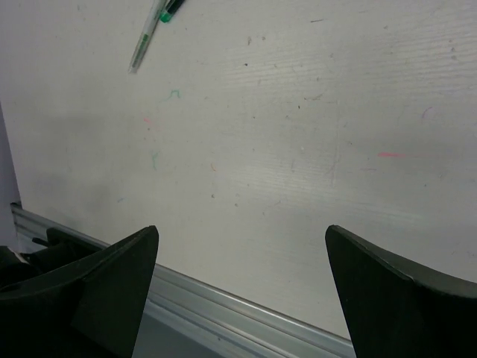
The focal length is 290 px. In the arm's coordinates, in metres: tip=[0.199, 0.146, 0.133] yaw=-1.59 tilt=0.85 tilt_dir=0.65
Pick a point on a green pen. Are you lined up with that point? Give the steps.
Green pen: pixel (165, 18)
Where the gripper would land, going straight down: (328, 175)
Offset right in the image ≈ -0.182 m
Offset up in the image ≈ 0.149 m
Image right, in the arm's axes = (cos(yaw), sin(yaw)) = (cos(-1.59), sin(-1.59)) = (-0.019, -1.000)
Image up, in the arm's axes = (-sin(yaw), cos(yaw)) = (1.000, -0.019)
Move = offset right × image right + offset up × image up = -0.182 × (-0.019, -1.000) + 0.149 × (1.000, -0.019) = (0.152, 0.179) m
Goal = tip + move = (0.199, 0.146) + (0.152, 0.179) = (0.351, 0.325) m
Distance to move = √(0.152² + 0.179²) = 0.235 m
Lined up (within 0.02 m)? 0.235 ≥ 0.02, so no
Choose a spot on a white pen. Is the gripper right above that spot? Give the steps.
White pen: pixel (143, 39)
Where the gripper would land, going straight down: (328, 175)
Offset right in the image ≈ -0.223 m
Offset up in the image ≈ 0.134 m
Image right, in the arm's axes = (cos(yaw), sin(yaw)) = (cos(-1.59), sin(-1.59)) = (-0.019, -1.000)
Image up, in the arm's axes = (-sin(yaw), cos(yaw)) = (1.000, -0.019)
Move = offset right × image right + offset up × image up = -0.223 × (-0.019, -1.000) + 0.134 × (1.000, -0.019) = (0.138, 0.220) m
Goal = tip + move = (0.199, 0.146) + (0.138, 0.220) = (0.337, 0.366) m
Distance to move = √(0.138² + 0.220²) = 0.260 m
Lined up (within 0.02 m)? 0.260 ≥ 0.02, so no
